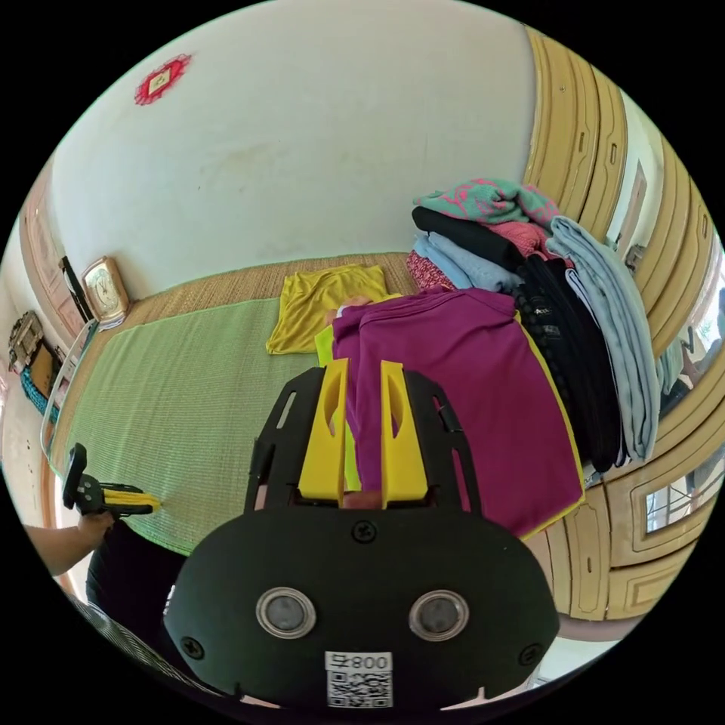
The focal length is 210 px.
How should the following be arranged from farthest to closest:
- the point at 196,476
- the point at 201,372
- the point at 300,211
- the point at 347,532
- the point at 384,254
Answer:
the point at 384,254 > the point at 300,211 > the point at 201,372 > the point at 196,476 > the point at 347,532

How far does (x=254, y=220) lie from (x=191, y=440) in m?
0.757

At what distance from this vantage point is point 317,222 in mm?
672

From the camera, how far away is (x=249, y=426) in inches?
15.60

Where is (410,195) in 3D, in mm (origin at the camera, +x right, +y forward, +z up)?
(163, 615, 640)

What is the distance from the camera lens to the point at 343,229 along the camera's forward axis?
0.714 metres

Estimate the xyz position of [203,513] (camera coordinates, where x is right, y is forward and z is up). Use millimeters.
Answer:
(-307, 271, -272)

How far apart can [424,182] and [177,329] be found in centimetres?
103.0

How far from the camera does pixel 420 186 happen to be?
58.6 cm

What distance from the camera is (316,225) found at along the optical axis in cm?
68.1

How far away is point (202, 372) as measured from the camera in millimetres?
467

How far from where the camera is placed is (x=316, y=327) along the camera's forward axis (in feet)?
1.780

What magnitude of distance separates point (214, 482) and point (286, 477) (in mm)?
412

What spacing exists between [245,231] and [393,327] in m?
0.789

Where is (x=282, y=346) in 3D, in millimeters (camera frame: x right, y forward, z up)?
(-210, 508, 58)

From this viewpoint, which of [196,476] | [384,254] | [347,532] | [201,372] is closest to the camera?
[347,532]

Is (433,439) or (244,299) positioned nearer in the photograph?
(433,439)

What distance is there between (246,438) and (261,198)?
77.2 centimetres

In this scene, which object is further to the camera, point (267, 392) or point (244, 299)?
point (244, 299)

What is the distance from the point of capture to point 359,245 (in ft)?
2.545

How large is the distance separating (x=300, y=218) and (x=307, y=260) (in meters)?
0.181

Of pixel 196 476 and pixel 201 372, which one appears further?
pixel 201 372

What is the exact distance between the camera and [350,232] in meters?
0.725
